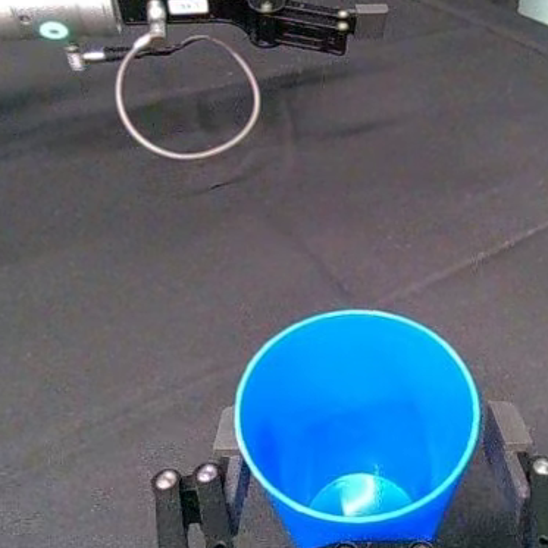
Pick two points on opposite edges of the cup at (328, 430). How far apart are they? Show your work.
True size ≈ 6.5 cm
Opposite edges: (237, 438), (480, 417)
Size in pixels = √((480 - 237)² + (438 - 417)²) = 244 px
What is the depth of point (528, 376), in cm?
25.3
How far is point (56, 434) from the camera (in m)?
0.24
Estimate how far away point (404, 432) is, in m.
0.19
